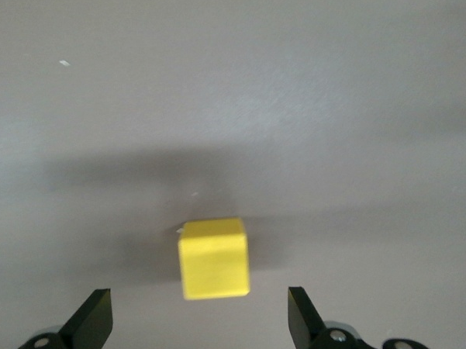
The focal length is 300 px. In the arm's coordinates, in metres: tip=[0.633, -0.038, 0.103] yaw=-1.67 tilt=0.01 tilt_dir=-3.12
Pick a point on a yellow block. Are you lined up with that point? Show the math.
Yellow block: at (212, 245)
Spot straight below the gripper: (204, 248)
Gap right in the picture ≈ 0.006 m
Gap up in the picture ≈ 0.002 m
Picture right, in the arm's axes = (cos(yaw), sin(yaw)) = (cos(-1.67), sin(-1.67)) = (-0.099, -0.995)
Picture up, in the arm's axes = (-sin(yaw), cos(yaw)) = (0.995, -0.099)
Move = gap right * picture right + gap up * picture up = 0.006 * (-0.099, -0.995) + 0.002 * (0.995, -0.099) = (0.001, -0.006) m
New position = tip + move = (0.633, -0.038) + (0.001, -0.006) = (0.634, -0.044) m
Length of the move = sqrt(0.001^2 + (-0.006)^2) = 0.006 m
Lined up (within 0.02 m)? 0.006 < 0.02, so yes
